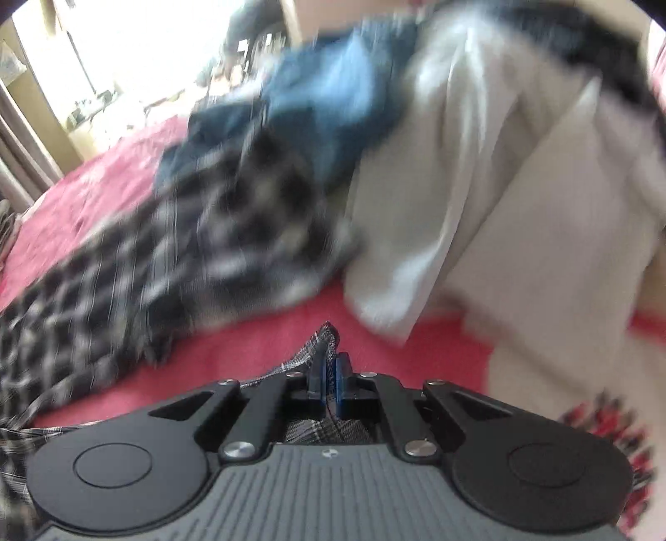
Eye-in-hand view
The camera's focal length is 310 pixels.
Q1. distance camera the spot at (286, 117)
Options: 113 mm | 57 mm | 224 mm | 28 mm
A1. 224 mm

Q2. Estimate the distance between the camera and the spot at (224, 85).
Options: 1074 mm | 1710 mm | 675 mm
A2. 1710 mm

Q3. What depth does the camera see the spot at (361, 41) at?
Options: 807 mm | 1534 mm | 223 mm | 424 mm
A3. 223 mm

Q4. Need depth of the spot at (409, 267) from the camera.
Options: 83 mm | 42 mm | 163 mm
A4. 163 mm

